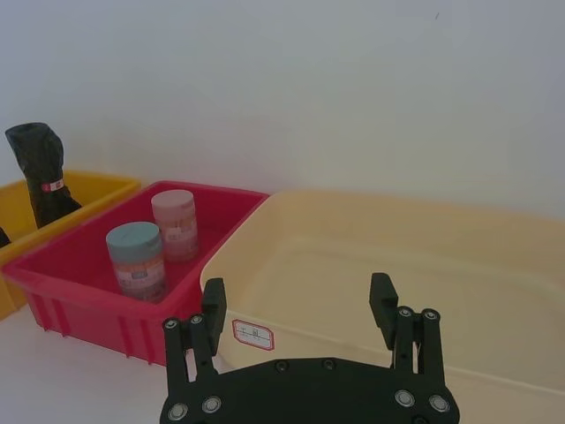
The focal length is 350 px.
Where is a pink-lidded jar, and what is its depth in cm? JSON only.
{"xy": [173, 207], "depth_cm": 39.7}
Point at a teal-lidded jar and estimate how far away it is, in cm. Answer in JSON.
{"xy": [134, 243], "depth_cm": 32.0}
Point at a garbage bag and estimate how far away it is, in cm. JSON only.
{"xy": [36, 146], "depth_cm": 40.0}
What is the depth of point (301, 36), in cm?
38.8
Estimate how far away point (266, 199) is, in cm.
42.6
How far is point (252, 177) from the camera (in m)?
0.478
